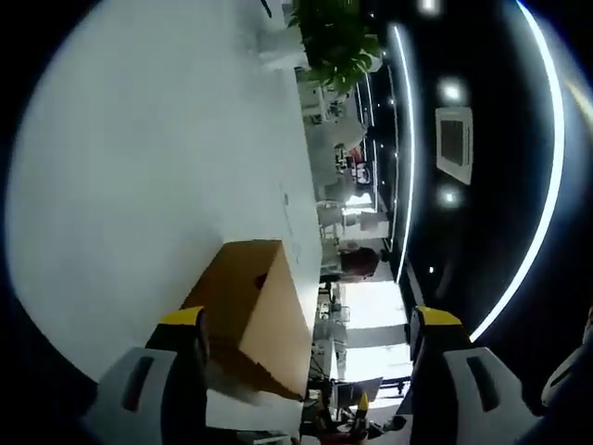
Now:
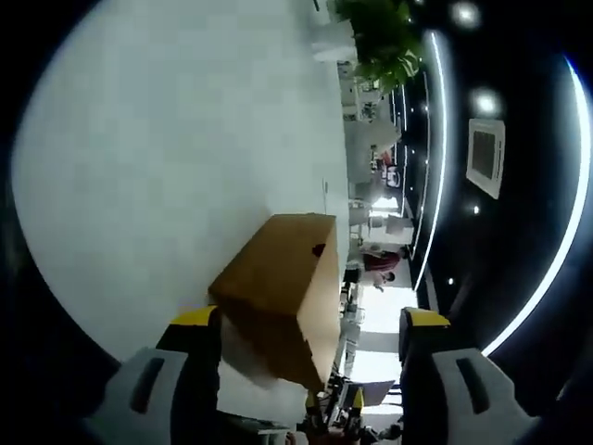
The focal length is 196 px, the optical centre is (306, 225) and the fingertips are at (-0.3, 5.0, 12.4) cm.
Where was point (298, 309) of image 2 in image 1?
[240, 341]
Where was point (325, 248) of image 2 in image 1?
[269, 277]
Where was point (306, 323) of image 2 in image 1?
[253, 348]
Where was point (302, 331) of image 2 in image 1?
[251, 357]
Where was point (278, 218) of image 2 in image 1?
[228, 246]
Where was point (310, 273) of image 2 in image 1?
[252, 305]
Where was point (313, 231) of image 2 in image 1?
[257, 259]
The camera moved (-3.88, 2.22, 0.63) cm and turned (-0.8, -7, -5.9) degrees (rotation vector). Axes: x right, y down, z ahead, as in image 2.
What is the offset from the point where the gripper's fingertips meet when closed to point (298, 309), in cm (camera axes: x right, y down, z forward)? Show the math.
In image 1: (240, 341)
Lens distortion: too large to triangulate
Depth by eye: about 13.9 cm
Right of the camera: about -0.6 cm
Down from the camera: about 6.3 cm
Offset = (right, down, depth) - fingertips = (-0.6, 6.3, 13.9) - (-0.3, 5.0, 12.4) = (-0.3, 1.3, 1.5) cm
Is that point where the fingertips would close? maybe
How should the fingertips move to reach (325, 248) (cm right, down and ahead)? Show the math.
In image 1: (269, 277)
Lens distortion: small
With the camera's turn undone = (269, 277) rotated by (0.8, 7, 5.9) degrees = (289, 270)
Disparity in x = 289 - 325 = -36 px
Pixels from centre = 289 - 306 = -17 px
Depth = (focal length * move right - pixels from centre * move ahead) / disparity = (196 * (-3.88) - (-17) * 0.63) / (-36) = (-760.48 - (-10.71)) / (-36) = -749.77 / (-36) = 20.8 cm
Right of the camera = (x - centre x) * depth / focal length = (325 - 306) * 20.8 / 196 = 2.0 cm
Down from the camera = (y - centre y) * depth / focal length = (248 - 225) * 20.8 / 196 = 2.4 cm
Offset = (right, down, depth) - fingertips = (2.0, 2.4, 20.8) - (-0.3, 5.0, 12.4) = (2.3, -2.6, 8.4) cm
Is that point where the fingertips would close? no
